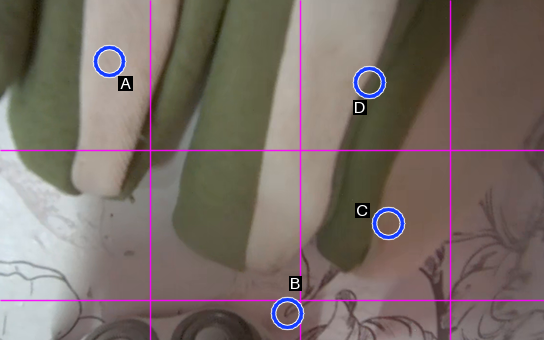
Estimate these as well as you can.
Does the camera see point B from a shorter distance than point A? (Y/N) N
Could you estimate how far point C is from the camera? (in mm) 79 mm
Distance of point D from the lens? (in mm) 69 mm
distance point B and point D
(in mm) 66 mm
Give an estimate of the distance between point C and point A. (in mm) 66 mm
